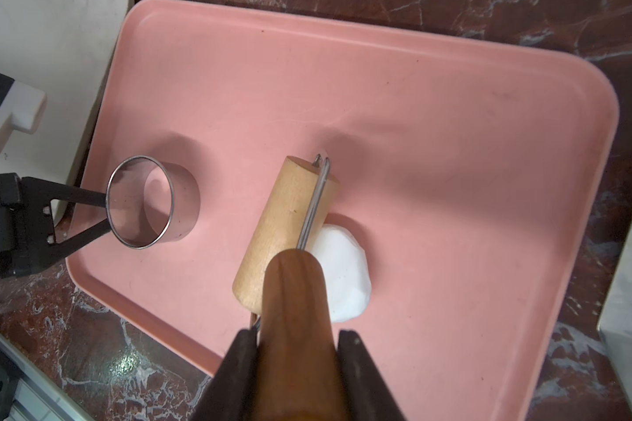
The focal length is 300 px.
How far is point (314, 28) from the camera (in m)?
0.229
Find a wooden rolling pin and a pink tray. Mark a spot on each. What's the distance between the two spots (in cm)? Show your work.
Wooden rolling pin: at (274, 237), depth ~ 18.2 cm
Pink tray: at (464, 133), depth ~ 19.3 cm
Difference across the image ~ 13.8 cm
Depth difference = 19.3 - 18.2 = 1.1 cm
Straight-line distance = sqrt(difference across the image**2 + depth difference**2) = sqrt(13.8**2 + 1.1**2) = 13.8 cm
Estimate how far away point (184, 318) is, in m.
0.258
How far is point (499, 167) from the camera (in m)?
0.186
